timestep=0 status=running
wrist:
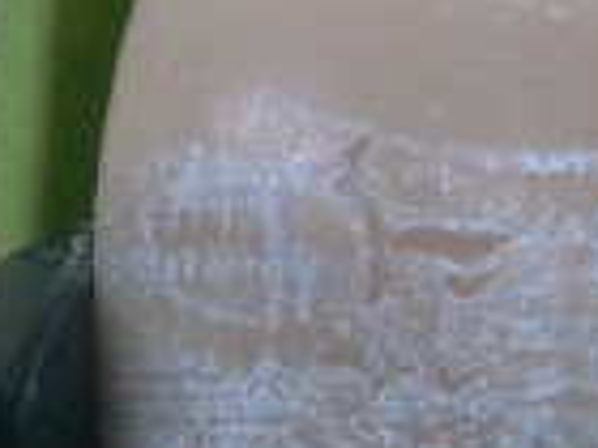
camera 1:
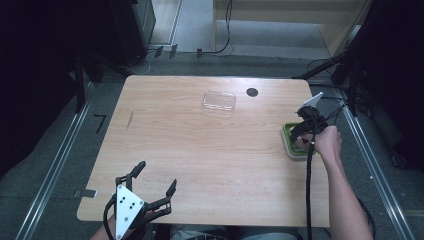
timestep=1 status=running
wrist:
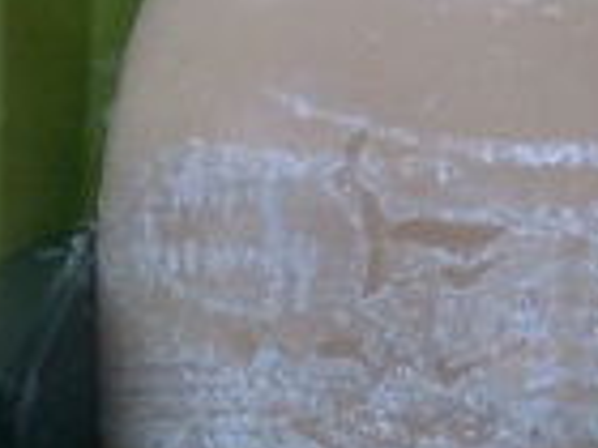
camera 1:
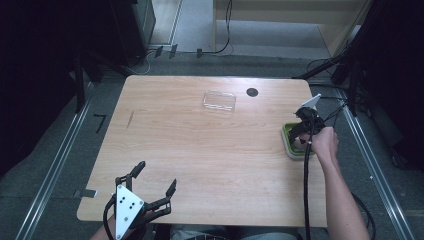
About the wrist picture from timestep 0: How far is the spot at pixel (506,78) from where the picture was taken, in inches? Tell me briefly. About 3 inches from the camera.
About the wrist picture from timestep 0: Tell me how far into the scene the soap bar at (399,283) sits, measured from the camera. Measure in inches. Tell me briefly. About 3 inches.
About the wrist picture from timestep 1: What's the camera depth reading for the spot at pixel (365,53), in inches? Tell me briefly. Around 3 inches.
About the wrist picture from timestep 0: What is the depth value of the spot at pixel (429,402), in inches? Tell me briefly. Estimated at 3 inches.
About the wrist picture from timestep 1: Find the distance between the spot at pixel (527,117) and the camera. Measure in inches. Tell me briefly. About 3 inches from the camera.
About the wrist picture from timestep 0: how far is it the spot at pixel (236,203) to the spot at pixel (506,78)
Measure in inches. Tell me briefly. ~1 inch
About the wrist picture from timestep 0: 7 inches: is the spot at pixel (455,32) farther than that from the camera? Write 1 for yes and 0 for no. 0
